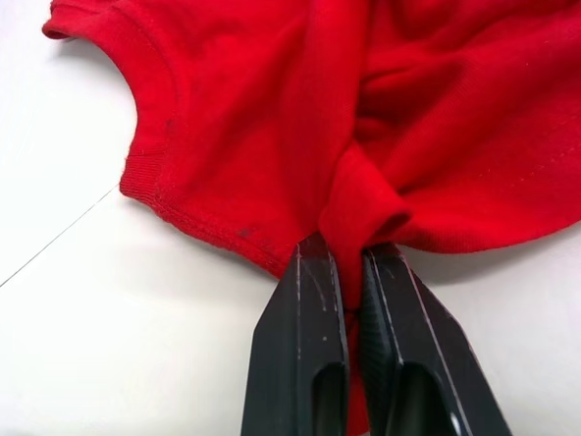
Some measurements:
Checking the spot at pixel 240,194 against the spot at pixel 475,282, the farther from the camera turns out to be the spot at pixel 240,194.
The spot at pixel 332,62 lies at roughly 9.7 cm from the camera.
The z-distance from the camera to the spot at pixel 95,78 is 18.2 cm.
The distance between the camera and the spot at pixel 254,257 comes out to 9.9 cm.
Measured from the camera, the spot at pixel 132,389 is 10.9 cm away.
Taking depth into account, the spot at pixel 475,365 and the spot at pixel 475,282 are 3.6 cm apart.
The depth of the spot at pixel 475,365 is 5.8 cm.
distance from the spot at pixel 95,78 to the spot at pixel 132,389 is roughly 14.4 cm
